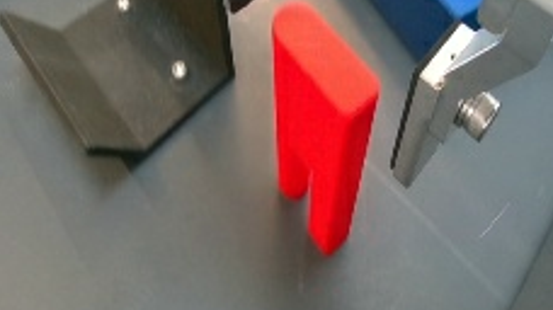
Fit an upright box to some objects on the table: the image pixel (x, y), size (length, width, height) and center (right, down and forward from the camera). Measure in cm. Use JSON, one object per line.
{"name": "red plastic block", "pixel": [326, 95], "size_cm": [5.2, 2.2, 10.1], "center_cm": [2.0, -0.3, 19.3]}

